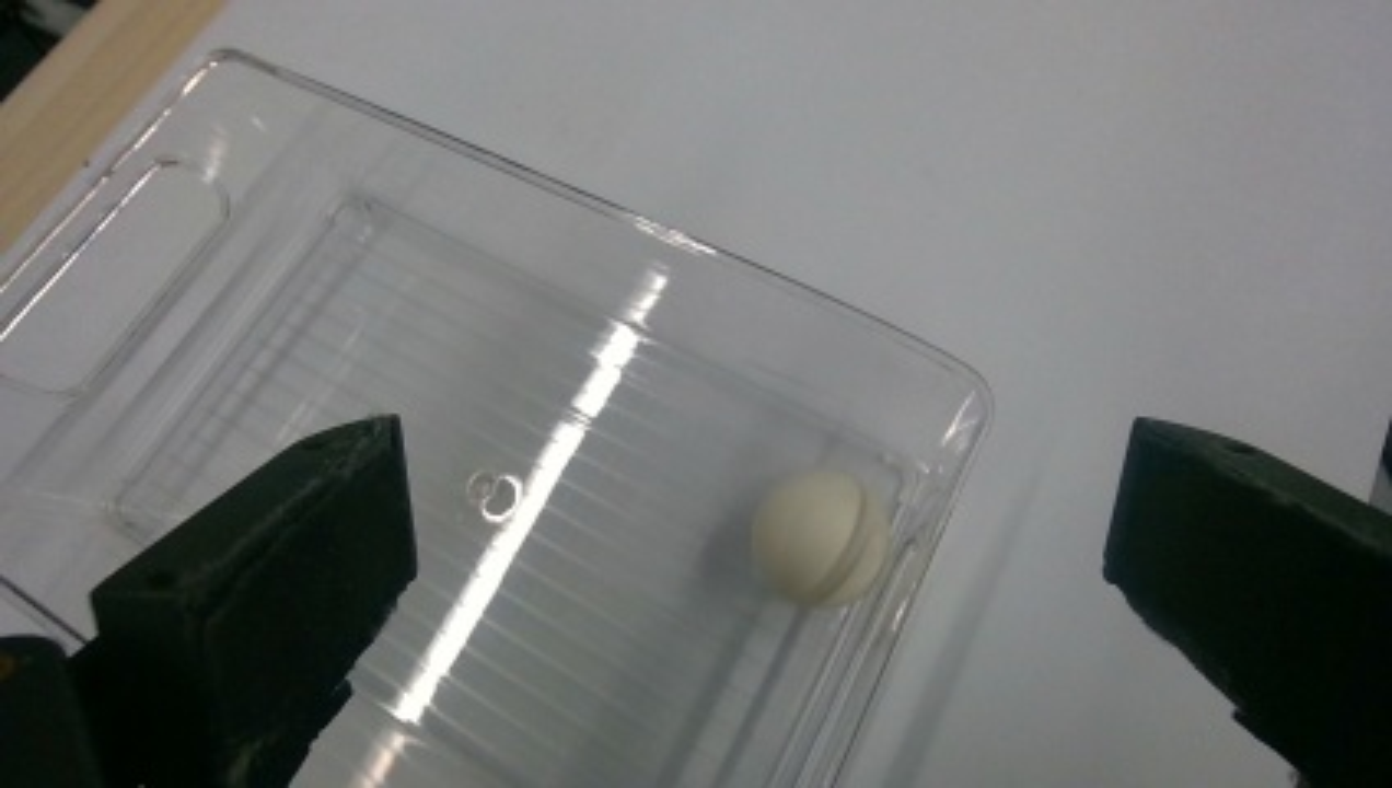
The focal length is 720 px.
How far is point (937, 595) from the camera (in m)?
0.231
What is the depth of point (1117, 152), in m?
0.275
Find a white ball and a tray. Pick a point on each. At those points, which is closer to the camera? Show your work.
White ball: pixel (819, 520), depth ≈ 19.6 cm
Tray: pixel (310, 270), depth ≈ 28.8 cm
Compare the depths: 19.6 < 28.8
Closer: white ball
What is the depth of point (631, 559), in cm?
24.0
